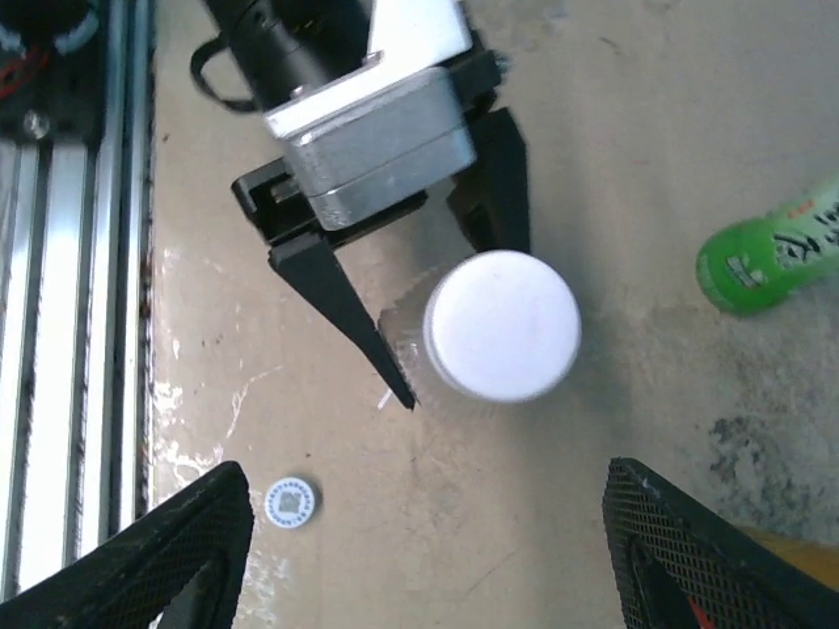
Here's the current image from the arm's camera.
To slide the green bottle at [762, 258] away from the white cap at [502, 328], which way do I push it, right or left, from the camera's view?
right
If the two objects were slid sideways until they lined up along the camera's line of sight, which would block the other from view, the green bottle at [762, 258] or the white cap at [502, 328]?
the white cap
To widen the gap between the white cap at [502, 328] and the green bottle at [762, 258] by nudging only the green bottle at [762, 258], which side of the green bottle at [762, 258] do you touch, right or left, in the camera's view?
left
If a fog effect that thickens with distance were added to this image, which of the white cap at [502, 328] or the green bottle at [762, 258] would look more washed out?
the green bottle
